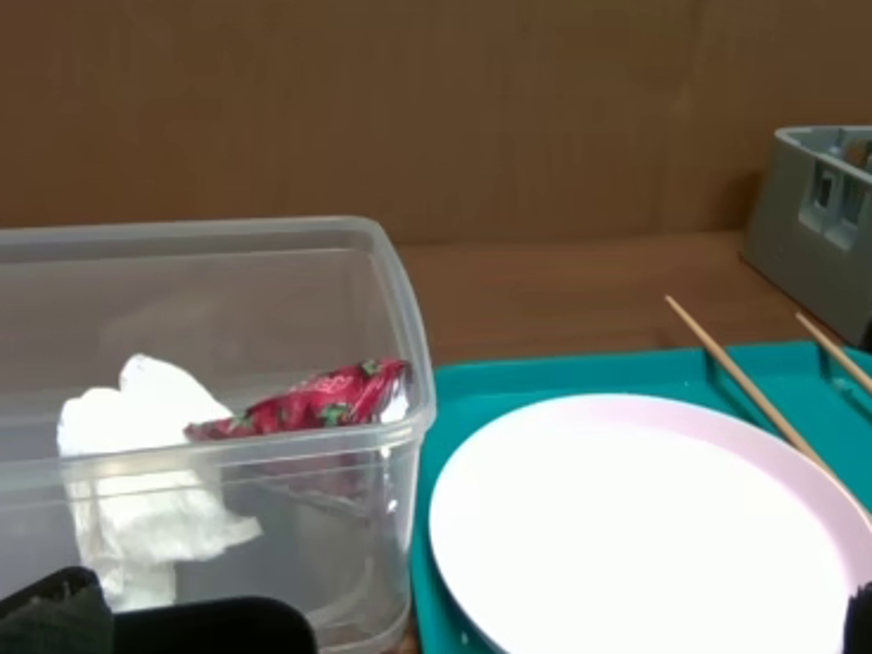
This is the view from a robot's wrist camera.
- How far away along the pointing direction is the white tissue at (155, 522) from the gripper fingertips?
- Roughly 11.8 cm.
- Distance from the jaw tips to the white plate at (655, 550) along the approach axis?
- Approx. 18.7 cm.
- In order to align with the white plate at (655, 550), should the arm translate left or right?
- Looks like right.
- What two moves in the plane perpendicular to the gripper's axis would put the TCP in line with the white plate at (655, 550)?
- The sideways and vertical offset from the gripper's axis to the white plate at (655, 550) is 7.5 cm right and 15.6 cm down.
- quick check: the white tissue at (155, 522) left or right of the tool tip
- Going by the photo, left.
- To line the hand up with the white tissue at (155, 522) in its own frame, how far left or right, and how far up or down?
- It's 10.1 cm left and 8.4 cm down in the gripper's frame.
